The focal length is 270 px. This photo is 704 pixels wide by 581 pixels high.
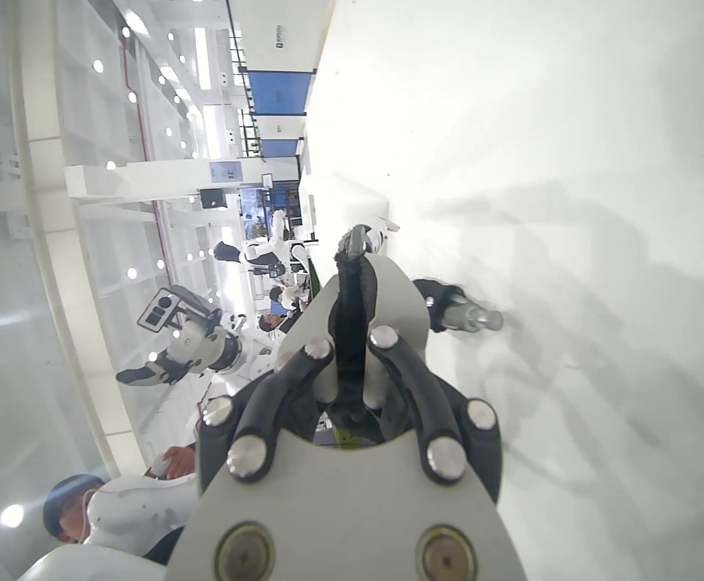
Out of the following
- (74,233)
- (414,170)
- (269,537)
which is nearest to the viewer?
(269,537)

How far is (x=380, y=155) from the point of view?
0.829 ft

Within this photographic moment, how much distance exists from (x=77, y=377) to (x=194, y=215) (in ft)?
12.908

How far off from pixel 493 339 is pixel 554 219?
2.83 inches

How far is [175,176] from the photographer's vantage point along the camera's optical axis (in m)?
5.215

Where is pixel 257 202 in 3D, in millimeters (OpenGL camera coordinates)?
(-2091, 1721, -5897)

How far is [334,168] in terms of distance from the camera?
0.431 m

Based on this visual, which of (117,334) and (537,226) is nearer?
(537,226)

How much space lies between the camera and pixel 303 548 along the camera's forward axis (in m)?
0.044

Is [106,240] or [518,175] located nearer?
[518,175]

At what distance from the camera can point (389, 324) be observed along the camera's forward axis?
0.319 feet

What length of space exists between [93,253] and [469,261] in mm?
5681

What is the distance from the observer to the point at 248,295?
6112mm

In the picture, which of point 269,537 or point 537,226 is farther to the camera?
point 537,226

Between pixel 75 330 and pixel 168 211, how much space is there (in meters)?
3.225

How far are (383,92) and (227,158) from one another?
6.491 meters

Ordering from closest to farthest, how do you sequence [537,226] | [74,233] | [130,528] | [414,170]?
[537,226]
[414,170]
[130,528]
[74,233]

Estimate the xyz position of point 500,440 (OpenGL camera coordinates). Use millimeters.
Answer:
(37, -40, -63)

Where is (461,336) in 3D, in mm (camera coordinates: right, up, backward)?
(74, -38, -174)

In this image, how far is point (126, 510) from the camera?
1.436 ft

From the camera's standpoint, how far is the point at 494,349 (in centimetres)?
14.6

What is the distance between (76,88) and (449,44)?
18.603 ft

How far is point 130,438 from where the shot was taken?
3.924 metres
